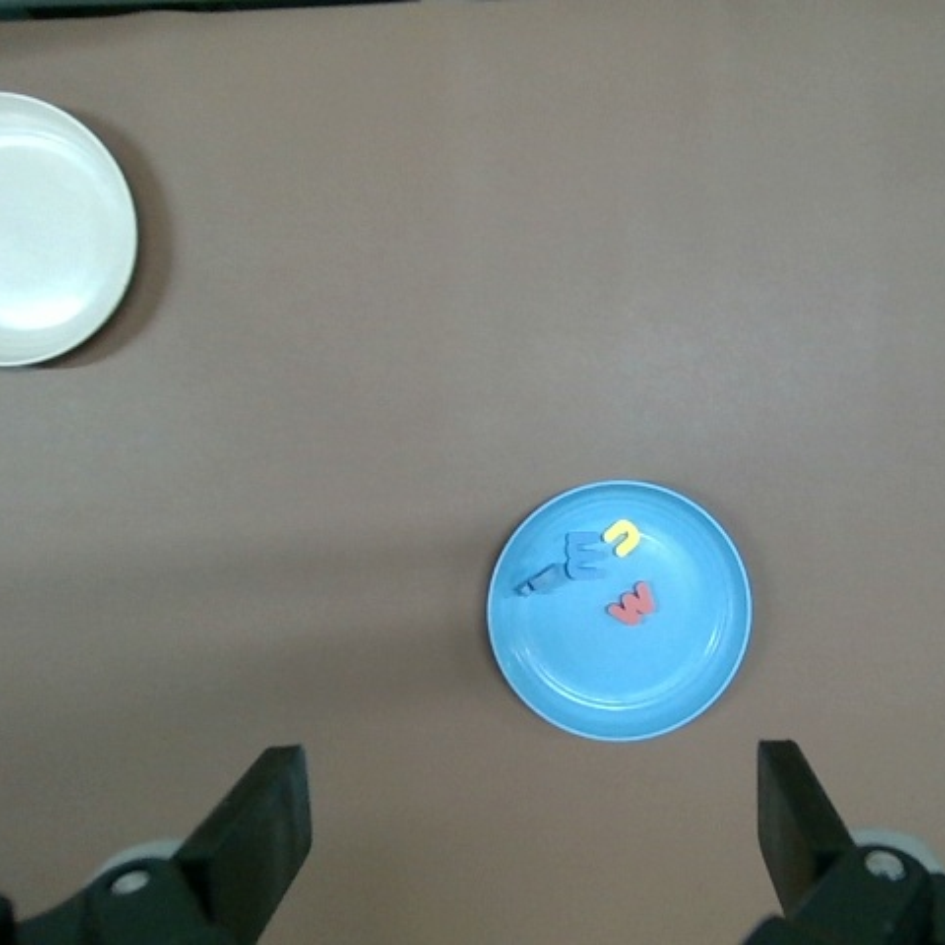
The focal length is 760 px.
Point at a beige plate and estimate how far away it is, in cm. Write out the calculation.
Pixel: (30, 225)
Edges: (45, 103), (45, 361)
Size in the image = 361 - 103 = 258 px
Actual size: about 19.1 cm
Depth = focal length * actual size / size in the image = 760 * 19.1 / 258 = 56.3 cm
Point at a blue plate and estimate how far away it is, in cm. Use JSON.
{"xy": [621, 690], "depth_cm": 58.9}
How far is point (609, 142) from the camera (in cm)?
57.7
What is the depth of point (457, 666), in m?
0.593
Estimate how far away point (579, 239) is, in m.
0.580
